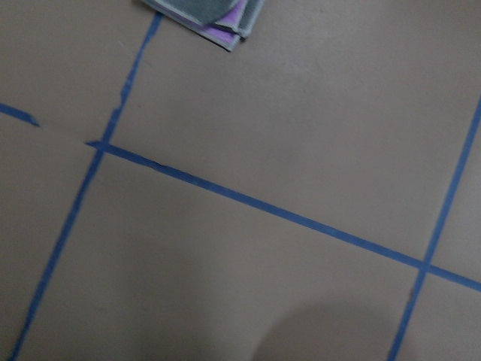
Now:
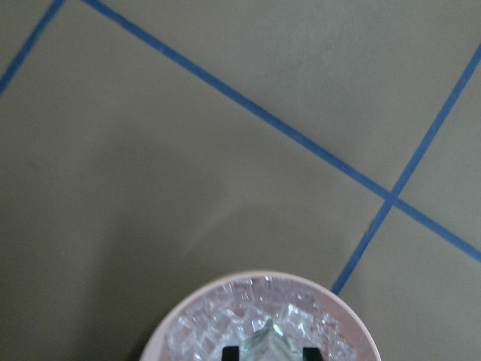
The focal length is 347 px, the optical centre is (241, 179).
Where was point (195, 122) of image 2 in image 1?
[236, 238]
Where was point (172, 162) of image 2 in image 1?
[224, 278]
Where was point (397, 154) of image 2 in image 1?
[421, 225]
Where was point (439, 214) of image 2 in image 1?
[469, 270]
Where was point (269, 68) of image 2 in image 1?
[292, 175]
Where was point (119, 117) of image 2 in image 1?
[169, 249]
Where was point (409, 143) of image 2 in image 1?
[429, 213]
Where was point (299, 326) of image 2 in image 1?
out of view
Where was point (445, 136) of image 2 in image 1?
[459, 200]
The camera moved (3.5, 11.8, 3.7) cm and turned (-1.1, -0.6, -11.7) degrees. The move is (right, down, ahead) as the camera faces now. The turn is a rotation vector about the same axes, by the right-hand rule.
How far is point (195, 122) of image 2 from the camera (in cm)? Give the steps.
Same point in image 1: (236, 238)
Lens distortion: small
Corrected for the turn = (236, 238) rotated by (1.1, 0.6, 11.7) degrees = (228, 229)
Shift in y = 229 − 122 = 107 px
Pixels from centre = 229 − 179 = 50 px
Depth = (focal length × move down − pixels from centre × move ahead) / shift = (347 × 11.8 − 50 × 3.7) / 107 = (4094.6 − 185) / 107 = 3909.6 / 107 = 36.5 cm
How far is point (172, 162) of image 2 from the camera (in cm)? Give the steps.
Same point in image 1: (224, 278)
Lens distortion: small
Corrected for the turn = (224, 278) rotated by (1.1, 0.6, 11.7) degrees = (209, 266)
Shift in y = 266 − 162 = 104 px
Pixels from centre = 266 − 179 = 87 px
Depth = (focal length × move down − pixels from centre × move ahead) / shift = (347 × 11.8 − 87 × 3.7) / 104 = (4094.6 − 321.9) / 104 = 3772.7 / 104 = 36.3 cm
